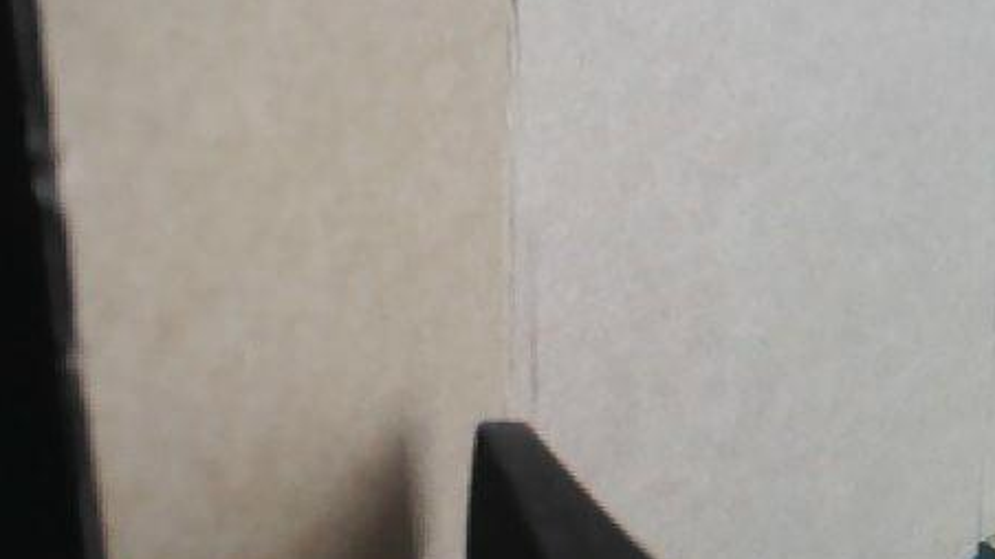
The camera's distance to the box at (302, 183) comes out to 9.2 centimetres.
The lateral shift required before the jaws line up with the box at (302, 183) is 0.5 centimetres left.
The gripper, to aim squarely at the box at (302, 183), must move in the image up.
